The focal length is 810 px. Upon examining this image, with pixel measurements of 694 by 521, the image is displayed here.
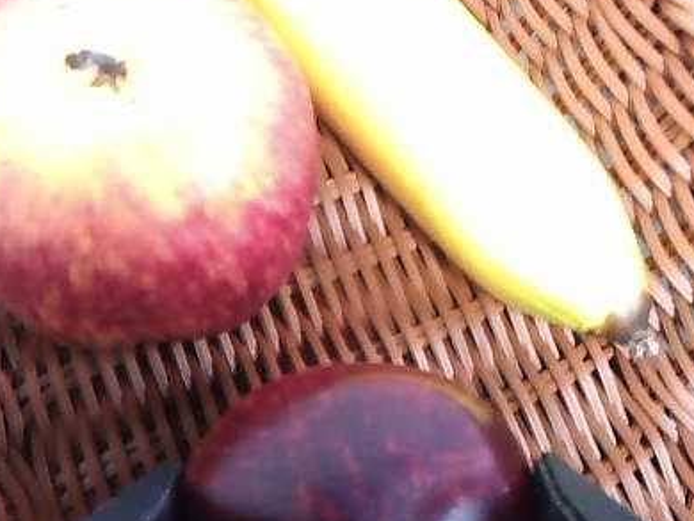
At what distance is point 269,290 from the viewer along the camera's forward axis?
155 mm

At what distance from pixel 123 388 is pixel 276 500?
8.8cm

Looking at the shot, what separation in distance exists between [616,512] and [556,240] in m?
0.07

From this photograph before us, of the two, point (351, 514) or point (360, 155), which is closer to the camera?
point (351, 514)

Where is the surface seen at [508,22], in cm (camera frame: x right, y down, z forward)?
(3.9, -5.8, 20.0)

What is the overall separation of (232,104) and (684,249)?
0.324ft

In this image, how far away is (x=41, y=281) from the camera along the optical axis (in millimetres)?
135

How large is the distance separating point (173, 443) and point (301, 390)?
6.9cm

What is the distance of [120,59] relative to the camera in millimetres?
133

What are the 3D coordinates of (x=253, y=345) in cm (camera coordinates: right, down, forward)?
(-2.1, 2.0, 18.6)

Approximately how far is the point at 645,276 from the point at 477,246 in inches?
1.32

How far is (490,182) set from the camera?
0.16 m

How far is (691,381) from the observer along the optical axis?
0.17 metres

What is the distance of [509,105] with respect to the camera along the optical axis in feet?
0.55

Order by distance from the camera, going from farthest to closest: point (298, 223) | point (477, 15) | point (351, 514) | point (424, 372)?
1. point (477, 15)
2. point (298, 223)
3. point (424, 372)
4. point (351, 514)

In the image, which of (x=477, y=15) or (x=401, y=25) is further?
(x=477, y=15)

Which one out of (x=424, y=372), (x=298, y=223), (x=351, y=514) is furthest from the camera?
(x=298, y=223)

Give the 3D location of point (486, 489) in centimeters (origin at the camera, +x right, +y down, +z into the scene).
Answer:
(1.8, 3.0, 10.4)

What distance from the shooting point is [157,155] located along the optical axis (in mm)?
130

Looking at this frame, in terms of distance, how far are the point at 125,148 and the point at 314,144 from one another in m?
0.04

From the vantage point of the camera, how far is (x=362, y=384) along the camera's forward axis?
0.382 ft

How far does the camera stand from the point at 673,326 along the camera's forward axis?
0.17 metres

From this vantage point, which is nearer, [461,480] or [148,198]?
[461,480]
